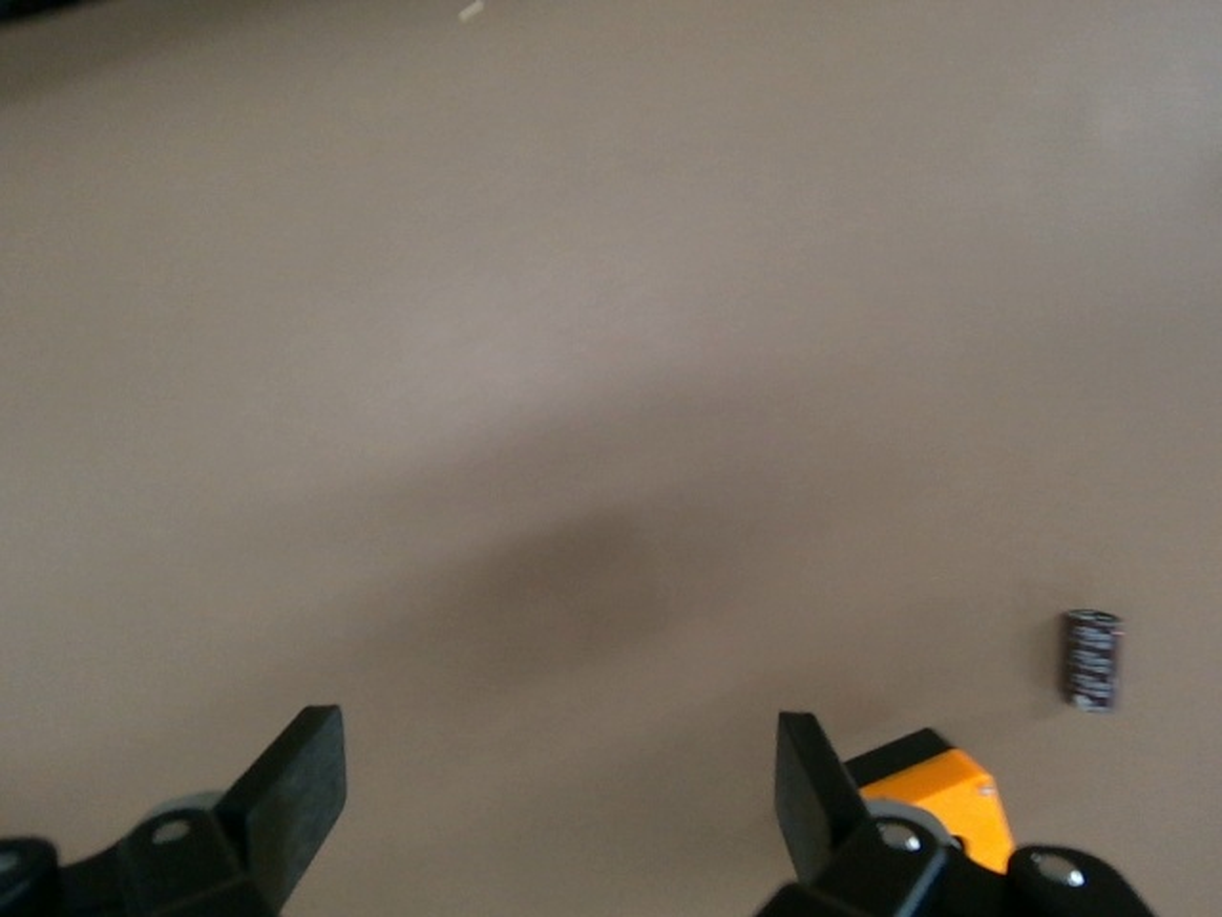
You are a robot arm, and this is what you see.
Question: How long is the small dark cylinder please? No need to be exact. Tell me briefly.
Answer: It measures roughly 67 millimeters.

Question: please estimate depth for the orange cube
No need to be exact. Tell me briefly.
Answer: The orange cube sits about 448 millimeters away.

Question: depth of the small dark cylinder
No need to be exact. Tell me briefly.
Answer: 481 millimeters from the camera.

